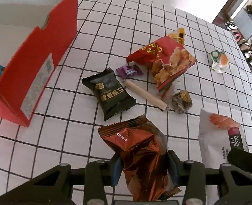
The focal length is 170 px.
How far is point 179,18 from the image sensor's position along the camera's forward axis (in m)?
0.424

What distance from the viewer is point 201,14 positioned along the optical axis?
3.364 ft

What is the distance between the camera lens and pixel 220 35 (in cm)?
44.3

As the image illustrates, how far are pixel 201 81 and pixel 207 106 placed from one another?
0.189 ft

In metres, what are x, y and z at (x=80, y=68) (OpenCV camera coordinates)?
(-0.077, -0.058, 0.272)

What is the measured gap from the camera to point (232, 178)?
2.57 inches

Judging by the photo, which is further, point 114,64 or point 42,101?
point 114,64

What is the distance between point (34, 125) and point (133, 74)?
0.177 meters

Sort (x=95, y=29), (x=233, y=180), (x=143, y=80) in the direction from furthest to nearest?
(x=95, y=29), (x=143, y=80), (x=233, y=180)

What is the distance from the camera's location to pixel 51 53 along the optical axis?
22.4cm

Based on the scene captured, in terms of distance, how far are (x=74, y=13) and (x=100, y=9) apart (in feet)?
0.464

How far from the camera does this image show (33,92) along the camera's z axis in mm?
203

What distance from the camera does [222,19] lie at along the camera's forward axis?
2.148 m

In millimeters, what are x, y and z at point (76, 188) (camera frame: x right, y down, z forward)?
(-66, 107, 187)

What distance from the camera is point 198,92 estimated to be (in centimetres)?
30.4

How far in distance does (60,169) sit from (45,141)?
0.463 ft

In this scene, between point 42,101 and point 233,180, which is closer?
point 233,180
